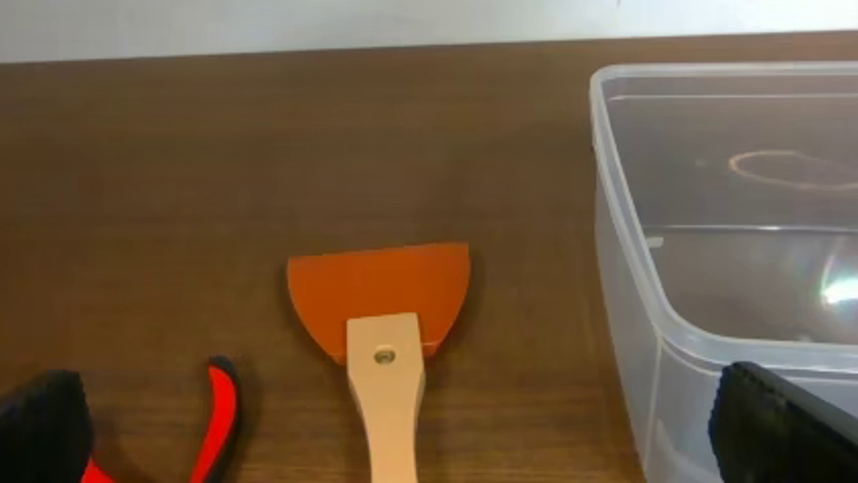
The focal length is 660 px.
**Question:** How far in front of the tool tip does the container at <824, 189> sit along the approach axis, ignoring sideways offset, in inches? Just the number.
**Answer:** 9.1

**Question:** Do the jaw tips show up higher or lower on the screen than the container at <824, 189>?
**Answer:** lower

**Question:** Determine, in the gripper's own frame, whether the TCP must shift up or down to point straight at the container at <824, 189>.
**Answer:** down

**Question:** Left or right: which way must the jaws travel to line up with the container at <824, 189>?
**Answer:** right

